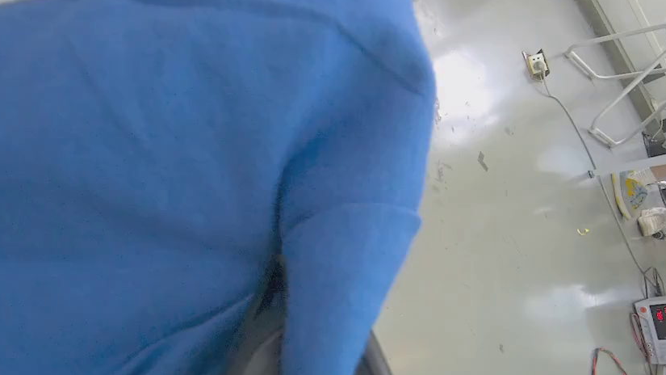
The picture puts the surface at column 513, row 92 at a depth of 5.0 ft.
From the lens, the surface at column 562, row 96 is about 6.0 ft away.
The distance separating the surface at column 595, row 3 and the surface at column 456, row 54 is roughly 6.2 ft.
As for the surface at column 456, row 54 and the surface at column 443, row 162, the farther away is the surface at column 456, row 54.
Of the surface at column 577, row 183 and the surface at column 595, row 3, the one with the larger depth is the surface at column 595, row 3.
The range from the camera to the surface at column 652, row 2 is 8.3 ft.
